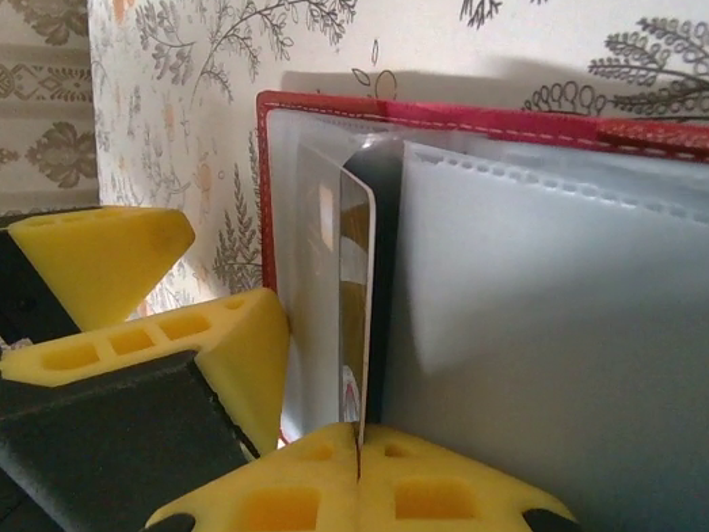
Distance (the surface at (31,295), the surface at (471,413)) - 6.9 in
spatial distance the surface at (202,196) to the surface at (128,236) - 1.3 in
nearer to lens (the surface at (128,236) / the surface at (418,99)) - The surface at (418,99)
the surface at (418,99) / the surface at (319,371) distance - 2.6 in
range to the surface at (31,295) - 7.5 in
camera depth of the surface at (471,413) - 3.2 in
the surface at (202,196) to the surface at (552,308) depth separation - 5.9 in
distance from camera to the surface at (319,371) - 5.0 in
